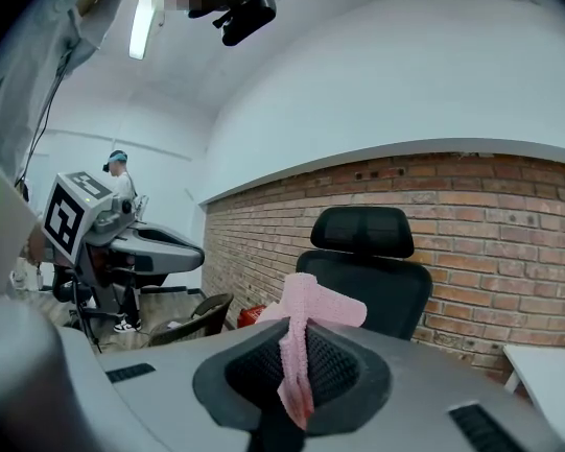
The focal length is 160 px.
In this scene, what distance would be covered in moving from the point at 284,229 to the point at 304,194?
0.280m

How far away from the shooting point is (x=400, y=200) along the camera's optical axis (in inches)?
23.19

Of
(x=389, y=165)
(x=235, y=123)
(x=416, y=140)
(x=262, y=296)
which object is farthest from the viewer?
(x=235, y=123)

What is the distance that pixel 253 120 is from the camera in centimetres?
146.4

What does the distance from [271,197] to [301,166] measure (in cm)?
46.9

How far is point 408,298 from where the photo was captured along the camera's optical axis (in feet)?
1.399

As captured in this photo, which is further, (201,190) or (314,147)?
(201,190)

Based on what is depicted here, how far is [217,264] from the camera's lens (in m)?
1.945

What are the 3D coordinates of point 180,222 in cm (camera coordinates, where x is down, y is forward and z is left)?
(-7.2, 243.3, 172.4)

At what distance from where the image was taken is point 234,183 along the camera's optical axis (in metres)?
1.503

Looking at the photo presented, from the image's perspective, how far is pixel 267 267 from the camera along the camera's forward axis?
1.192m

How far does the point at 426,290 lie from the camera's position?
1.294 feet

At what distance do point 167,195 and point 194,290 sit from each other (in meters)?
1.665

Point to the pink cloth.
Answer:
(301, 337)

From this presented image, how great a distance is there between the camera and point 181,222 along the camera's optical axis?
244.6cm

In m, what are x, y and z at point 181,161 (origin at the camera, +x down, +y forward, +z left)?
(-1.164, 2.491, 1.807)

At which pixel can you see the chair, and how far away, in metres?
(368,264), 0.569 metres

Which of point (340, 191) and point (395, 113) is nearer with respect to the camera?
point (395, 113)

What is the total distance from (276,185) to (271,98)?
88.0 cm
